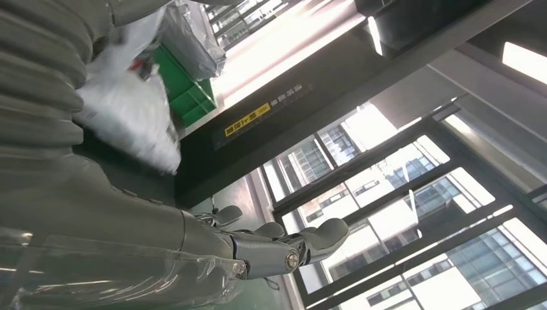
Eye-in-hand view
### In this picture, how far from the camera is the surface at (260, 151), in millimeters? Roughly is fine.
436

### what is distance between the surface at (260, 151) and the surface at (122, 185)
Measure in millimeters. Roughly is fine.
201

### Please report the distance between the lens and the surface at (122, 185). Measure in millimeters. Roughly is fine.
372

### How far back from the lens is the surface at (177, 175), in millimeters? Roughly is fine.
498

